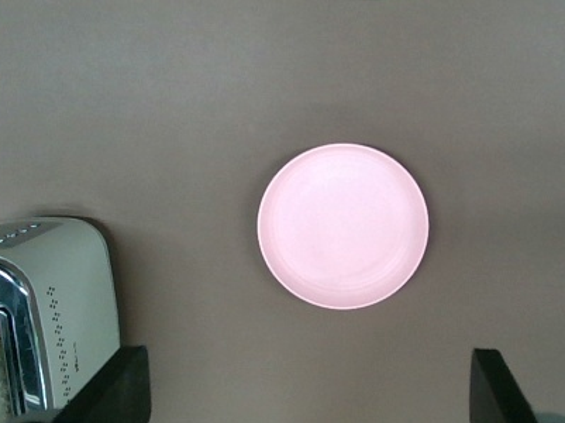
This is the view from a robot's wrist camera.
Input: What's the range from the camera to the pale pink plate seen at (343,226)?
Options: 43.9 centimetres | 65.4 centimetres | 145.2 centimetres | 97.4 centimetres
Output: 65.4 centimetres
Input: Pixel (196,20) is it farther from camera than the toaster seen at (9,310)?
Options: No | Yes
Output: Yes
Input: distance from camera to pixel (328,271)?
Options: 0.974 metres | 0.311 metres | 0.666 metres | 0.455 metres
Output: 0.666 metres
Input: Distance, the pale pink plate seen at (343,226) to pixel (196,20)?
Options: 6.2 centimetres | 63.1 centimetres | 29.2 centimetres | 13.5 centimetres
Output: 29.2 centimetres
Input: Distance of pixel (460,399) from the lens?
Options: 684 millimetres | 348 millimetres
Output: 684 millimetres
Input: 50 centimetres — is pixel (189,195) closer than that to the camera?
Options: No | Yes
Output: No
